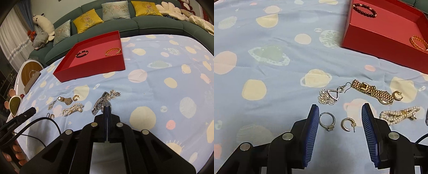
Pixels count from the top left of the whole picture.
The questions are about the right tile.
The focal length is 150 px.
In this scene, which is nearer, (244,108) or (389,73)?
(244,108)

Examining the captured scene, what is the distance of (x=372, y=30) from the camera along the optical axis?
0.971 ft

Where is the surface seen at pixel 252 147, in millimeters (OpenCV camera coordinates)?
(-42, 36, 75)

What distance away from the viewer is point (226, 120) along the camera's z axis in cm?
15.2

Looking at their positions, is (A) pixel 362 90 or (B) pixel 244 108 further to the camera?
(A) pixel 362 90

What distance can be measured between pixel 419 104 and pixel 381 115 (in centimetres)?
8.4

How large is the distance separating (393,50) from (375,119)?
178 mm

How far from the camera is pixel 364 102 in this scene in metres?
0.198

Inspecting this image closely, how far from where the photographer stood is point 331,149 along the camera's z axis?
0.159 meters

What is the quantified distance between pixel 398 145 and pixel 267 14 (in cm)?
31.6

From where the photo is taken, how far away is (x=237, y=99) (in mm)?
169

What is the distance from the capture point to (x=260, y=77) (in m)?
0.193

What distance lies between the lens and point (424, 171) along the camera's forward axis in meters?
0.056

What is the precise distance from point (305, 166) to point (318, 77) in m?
0.148

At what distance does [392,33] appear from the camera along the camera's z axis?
1.009 feet

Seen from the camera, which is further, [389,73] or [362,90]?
[389,73]

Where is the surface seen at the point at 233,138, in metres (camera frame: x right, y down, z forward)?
(-0.105, 0.063, 0.144)
